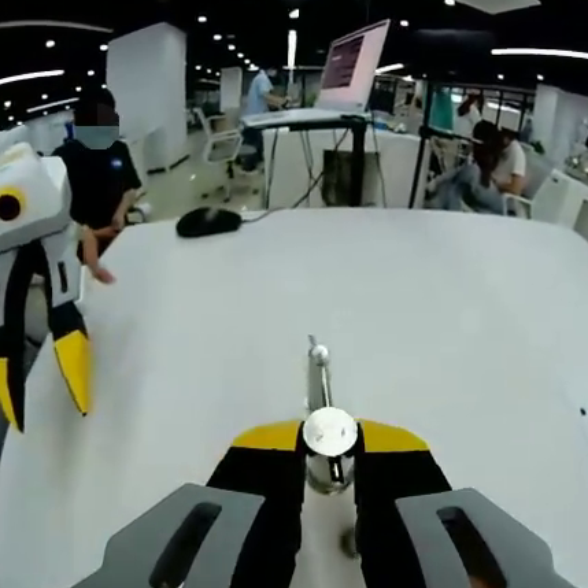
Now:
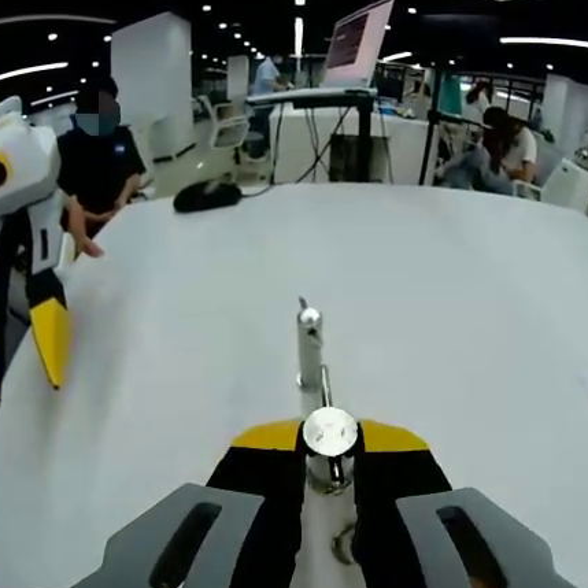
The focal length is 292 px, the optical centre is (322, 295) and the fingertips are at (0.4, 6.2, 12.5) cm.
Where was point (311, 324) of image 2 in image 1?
[320, 359]
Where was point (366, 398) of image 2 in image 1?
[367, 404]
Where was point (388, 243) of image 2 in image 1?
[382, 271]
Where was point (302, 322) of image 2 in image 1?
[312, 357]
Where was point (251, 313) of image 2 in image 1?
[258, 339]
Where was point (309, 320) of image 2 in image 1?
[318, 355]
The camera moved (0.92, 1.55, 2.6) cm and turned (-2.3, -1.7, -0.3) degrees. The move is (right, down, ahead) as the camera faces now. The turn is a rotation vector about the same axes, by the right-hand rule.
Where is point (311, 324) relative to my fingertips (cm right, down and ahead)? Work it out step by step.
In image 1: (320, 359)
Lens distortion: small
Corrected for the turn = (320, 359) rotated by (2.3, 1.7, 0.3) degrees = (328, 347)
Parallax in y = 347 − 324 = 23 px
Pixels from centre = 347 − 295 = 52 px
Depth = (focal length × move down − pixels from centre × move ahead) ÷ parallax = (292 × 1.55 − 52 × 2.6) ÷ 23 = (452.6 − 135.2) ÷ 23 = 317.4 ÷ 23 = 13.8 cm
Right of the camera = (x − centre x) × depth ÷ focal length = (311 − 322) × 13.8 ÷ 292 = -0.5 cm
Down from the camera = (y − centre y) × depth ÷ focal length = (324 − 295) × 13.8 ÷ 292 = 1.4 cm
From the fingertips = (right, down, depth) − fingertips = (-0.5, 1.4, 13.8) − (0.4, 6.2, 12.5) = (-0.9, -4.8, 1.3) cm
Would the fingertips close on that exact spot? no
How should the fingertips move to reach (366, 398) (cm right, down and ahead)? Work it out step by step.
In image 1: (367, 404)
Lens distortion: small
Corrected for the turn = (367, 404) rotated by (2.3, 1.7, 0.3) degrees = (375, 392)
Parallax in x = 375 − 366 = 9 px, too small to triangulate
Estimated depth ≈ 18.3 cm
Right of the camera ≈ 2.9 cm
Down from the camera ≈ 6.8 cm
From the fingertips = (right, down, depth) − fingertips = (2.9, 6.8, 18.3) − (0.4, 6.2, 12.5) = (2.5, 0.6, 5.8) cm
Would the fingertips close on that exact spot? no
